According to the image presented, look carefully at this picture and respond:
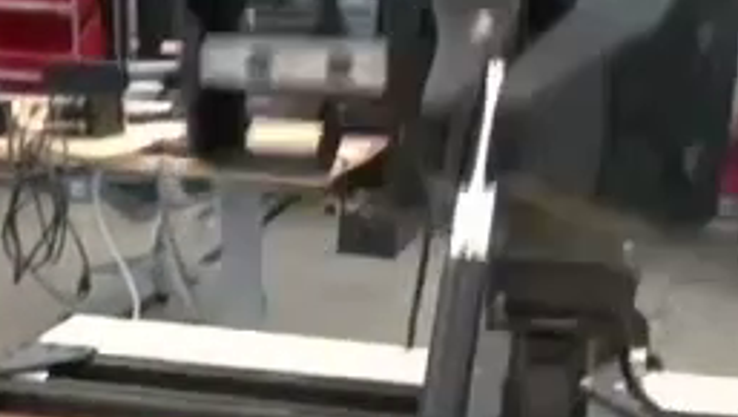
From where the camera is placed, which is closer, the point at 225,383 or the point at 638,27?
the point at 638,27

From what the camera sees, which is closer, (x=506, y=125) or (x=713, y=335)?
(x=506, y=125)

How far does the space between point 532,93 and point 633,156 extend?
45 millimetres

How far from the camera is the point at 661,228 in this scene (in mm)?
191

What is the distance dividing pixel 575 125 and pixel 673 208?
0.039 metres

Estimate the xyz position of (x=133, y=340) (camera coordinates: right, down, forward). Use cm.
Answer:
(-17.8, 10.2, 72.9)

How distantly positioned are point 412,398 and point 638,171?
455 millimetres

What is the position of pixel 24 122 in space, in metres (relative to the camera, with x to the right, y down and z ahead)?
(-0.685, -0.167, 1.978)

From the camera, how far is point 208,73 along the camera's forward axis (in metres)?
0.226

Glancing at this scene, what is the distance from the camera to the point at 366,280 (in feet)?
10.089

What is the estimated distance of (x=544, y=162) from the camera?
0.155m

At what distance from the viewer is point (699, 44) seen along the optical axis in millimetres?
182

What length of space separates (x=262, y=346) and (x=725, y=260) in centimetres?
353.6

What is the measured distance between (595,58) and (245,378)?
0.514 meters

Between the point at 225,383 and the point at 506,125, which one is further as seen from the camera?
the point at 225,383

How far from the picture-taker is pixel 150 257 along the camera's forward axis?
278.3 centimetres

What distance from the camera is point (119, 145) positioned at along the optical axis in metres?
1.944

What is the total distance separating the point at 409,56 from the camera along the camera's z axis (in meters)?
0.203

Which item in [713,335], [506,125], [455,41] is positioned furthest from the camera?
[713,335]

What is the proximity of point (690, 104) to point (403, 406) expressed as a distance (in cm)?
45.9

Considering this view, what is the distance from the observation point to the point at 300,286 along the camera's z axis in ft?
9.750

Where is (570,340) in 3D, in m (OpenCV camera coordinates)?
(0.122, 0.080, 0.552)

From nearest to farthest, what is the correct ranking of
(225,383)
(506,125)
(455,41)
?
(506,125) < (455,41) < (225,383)
